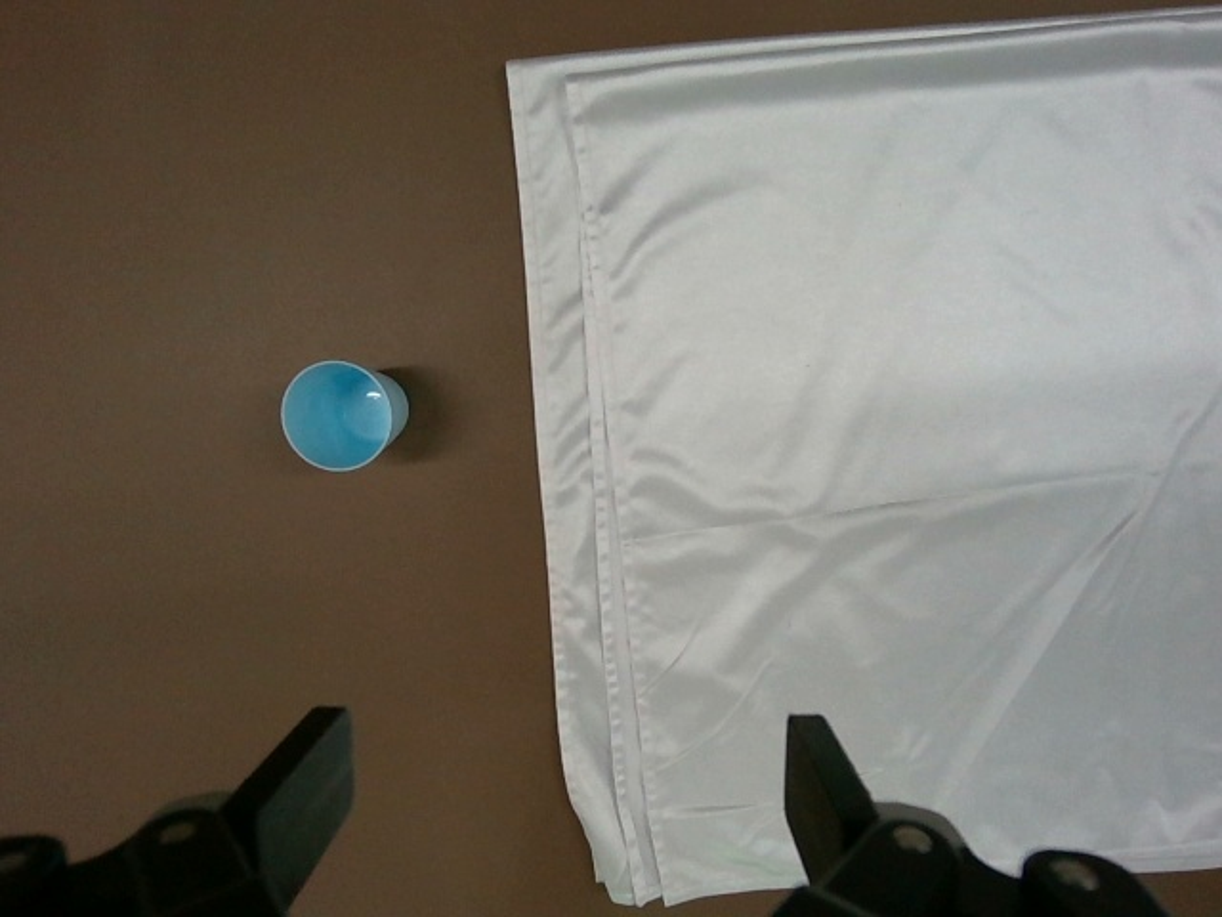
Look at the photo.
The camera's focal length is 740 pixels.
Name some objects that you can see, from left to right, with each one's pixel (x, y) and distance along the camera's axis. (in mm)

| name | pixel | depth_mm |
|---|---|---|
| blue plastic cup | [337, 415] | 581 |
| white satin cloth | [877, 379] | 585 |

